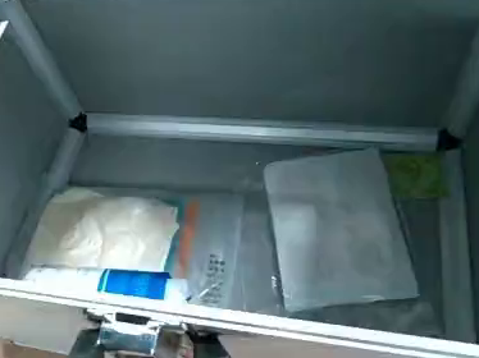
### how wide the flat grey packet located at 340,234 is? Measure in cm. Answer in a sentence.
The span of the flat grey packet located at 340,234 from edge to edge is 6.5 cm.

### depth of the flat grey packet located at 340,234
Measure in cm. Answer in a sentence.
Looking through the camera, the flat grey packet located at 340,234 is about 26.4 cm away.

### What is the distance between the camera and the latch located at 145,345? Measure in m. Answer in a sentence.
From where the picture was taken, the latch located at 145,345 is about 0.145 m away.

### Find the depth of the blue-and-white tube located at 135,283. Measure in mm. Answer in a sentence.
The estimated depth of the blue-and-white tube located at 135,283 from the camera is 246 mm.

